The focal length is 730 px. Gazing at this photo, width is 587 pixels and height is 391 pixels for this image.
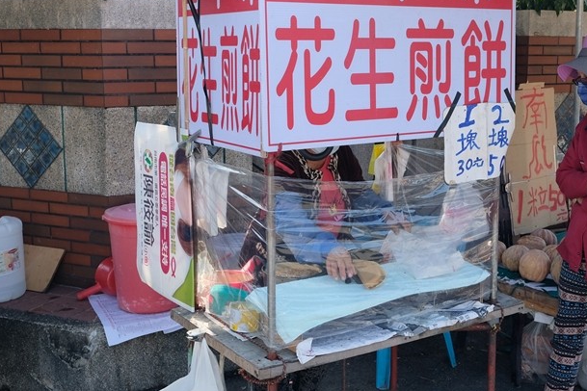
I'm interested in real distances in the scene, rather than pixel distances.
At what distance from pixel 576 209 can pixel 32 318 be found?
3066 millimetres

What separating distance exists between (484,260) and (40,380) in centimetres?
268

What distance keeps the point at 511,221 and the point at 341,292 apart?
88.4 inches

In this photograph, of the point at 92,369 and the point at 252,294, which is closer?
the point at 252,294

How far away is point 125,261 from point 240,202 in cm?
161

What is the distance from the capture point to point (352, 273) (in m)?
2.86

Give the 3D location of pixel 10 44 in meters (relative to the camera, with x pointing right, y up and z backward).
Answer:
(-1.78, 0.96, -4.81)

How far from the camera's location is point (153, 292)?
14.2 ft

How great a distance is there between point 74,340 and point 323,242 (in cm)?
202

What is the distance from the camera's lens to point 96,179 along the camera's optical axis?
4602 millimetres

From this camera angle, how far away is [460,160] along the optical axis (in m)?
2.87

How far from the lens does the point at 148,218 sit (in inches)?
133

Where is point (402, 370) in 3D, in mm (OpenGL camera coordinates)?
(700, -1116, -4689)

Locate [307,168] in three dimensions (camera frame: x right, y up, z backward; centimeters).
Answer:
(7, 12, -314)

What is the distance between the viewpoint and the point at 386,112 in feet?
8.76

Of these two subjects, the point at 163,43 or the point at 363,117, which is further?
the point at 163,43

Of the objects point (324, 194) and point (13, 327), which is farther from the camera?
point (13, 327)

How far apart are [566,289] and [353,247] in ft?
4.60

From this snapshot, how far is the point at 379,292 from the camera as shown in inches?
111

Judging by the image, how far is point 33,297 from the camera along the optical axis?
470cm

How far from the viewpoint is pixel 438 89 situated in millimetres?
2797
